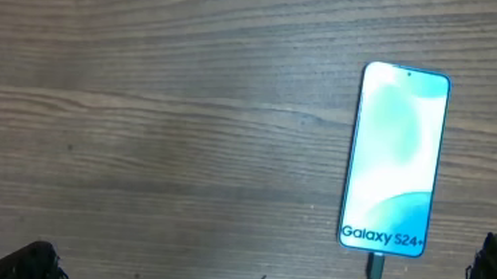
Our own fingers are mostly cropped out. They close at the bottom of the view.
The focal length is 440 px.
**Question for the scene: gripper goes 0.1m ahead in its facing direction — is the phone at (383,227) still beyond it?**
yes

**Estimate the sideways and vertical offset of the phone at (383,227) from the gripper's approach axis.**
0.093m right / 0.174m down

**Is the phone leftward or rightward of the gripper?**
right

